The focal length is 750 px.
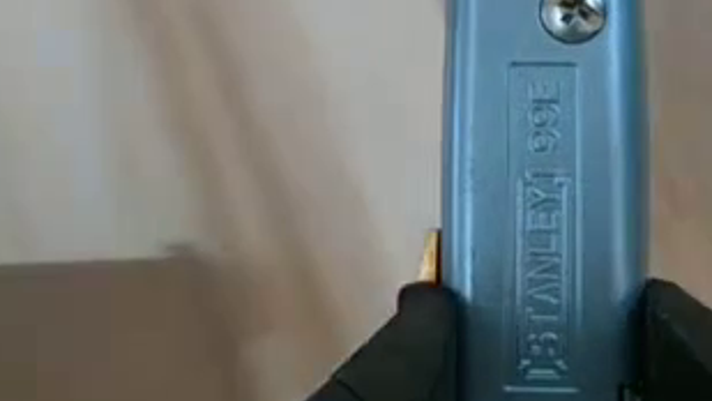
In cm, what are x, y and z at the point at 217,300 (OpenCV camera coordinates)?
(-4.6, 3.4, 26.6)

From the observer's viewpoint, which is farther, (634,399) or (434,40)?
(434,40)

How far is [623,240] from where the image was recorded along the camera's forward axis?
3.71 inches

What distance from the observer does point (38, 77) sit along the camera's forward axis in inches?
12.24

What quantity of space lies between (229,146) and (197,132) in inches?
0.57

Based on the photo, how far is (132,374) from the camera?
21.9 centimetres

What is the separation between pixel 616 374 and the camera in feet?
0.31

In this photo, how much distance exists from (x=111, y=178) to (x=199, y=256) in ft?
0.16

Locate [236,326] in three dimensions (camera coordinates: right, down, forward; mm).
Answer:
(-39, 43, 264)

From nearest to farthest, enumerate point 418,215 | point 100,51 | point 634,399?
1. point 634,399
2. point 418,215
3. point 100,51

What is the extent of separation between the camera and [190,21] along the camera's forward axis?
280 mm

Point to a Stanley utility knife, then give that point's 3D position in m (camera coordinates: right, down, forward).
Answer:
[535,118], at (0.024, -0.011, 0.098)

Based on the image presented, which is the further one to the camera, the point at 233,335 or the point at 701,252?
the point at 233,335

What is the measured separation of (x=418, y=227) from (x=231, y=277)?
0.07 metres

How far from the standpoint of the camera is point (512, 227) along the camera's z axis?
97 millimetres

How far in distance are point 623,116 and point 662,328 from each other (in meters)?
0.03

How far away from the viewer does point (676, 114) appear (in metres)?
0.20

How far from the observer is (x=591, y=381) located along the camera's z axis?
0.09 meters
